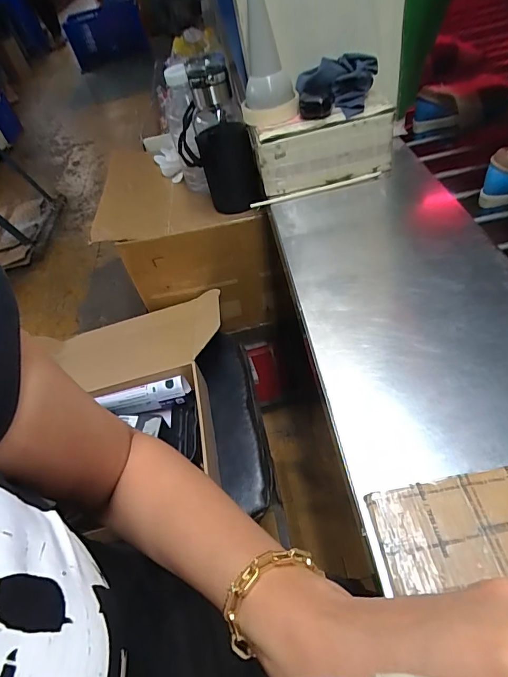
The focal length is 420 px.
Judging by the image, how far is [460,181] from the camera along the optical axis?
676 millimetres

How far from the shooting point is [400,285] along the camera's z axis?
0.46 meters

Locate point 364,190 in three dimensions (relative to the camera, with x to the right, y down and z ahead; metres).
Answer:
(0.170, -0.226, 0.635)

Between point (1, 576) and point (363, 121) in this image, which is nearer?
point (1, 576)

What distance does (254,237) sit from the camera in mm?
784

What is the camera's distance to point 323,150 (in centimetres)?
58.2

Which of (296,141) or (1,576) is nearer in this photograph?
(1,576)

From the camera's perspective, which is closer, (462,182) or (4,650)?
(4,650)

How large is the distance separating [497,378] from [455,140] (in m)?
0.61

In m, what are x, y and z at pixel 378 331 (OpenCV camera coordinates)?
(0.126, -0.007, 0.423)

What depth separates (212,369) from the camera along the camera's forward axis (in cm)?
69.0

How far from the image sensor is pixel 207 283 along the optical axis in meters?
0.86

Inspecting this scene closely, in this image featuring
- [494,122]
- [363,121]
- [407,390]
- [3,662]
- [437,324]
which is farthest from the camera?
[494,122]

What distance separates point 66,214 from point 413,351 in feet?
8.81

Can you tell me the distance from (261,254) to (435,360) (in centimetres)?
49.4

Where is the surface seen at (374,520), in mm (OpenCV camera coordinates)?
(88, 132, 304)

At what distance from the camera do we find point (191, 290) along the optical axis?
0.88 meters

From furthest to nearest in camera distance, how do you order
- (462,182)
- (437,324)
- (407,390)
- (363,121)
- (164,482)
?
(462,182), (363,121), (437,324), (407,390), (164,482)

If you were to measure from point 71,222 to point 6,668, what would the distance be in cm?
268.6

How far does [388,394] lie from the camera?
371 millimetres

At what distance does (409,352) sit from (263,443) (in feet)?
0.97

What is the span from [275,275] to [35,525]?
0.74 meters

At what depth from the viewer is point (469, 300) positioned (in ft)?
1.41
